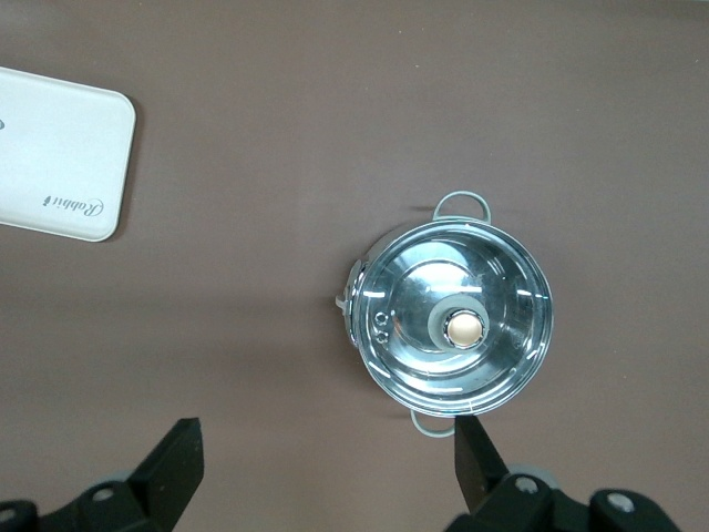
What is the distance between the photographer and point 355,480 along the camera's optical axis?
26.17 inches

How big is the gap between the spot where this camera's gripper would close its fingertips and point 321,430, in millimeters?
532

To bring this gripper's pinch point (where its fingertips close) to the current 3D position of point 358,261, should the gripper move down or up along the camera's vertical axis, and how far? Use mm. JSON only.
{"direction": "up", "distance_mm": 69}

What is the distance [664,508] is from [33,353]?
100.9 cm

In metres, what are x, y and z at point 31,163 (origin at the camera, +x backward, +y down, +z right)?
(-0.622, -0.153, -0.477)

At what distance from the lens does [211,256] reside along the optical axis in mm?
639

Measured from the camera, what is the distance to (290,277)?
64.3 centimetres

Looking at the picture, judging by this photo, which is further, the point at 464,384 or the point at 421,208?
the point at 421,208

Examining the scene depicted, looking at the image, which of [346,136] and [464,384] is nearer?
[464,384]

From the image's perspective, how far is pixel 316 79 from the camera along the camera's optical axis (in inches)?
24.56

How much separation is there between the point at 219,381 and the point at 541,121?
62.1 cm

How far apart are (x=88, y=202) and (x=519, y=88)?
2.156 feet

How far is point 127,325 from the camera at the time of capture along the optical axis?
644 millimetres

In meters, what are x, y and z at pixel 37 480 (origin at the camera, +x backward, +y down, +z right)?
(-0.657, 0.329, -0.494)

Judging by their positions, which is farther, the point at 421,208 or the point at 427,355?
the point at 421,208

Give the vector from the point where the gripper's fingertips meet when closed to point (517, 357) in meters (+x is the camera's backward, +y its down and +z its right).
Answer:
(-0.380, 0.054, 0.215)

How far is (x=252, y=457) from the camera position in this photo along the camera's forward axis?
2.165ft

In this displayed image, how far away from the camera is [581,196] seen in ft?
2.100

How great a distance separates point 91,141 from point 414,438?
0.657 metres

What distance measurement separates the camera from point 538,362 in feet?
1.706

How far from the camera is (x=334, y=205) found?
0.636m

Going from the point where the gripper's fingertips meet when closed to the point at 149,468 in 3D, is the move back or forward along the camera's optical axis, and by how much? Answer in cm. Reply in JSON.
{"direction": "back", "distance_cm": 4.8}

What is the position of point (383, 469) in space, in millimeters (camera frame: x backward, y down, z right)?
(-664, 314, 41)

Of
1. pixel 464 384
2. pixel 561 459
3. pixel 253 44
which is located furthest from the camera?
pixel 561 459

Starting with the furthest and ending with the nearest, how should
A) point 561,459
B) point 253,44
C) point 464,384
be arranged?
point 561,459
point 253,44
point 464,384

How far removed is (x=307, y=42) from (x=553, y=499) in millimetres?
656

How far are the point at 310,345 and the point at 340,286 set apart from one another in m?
0.100
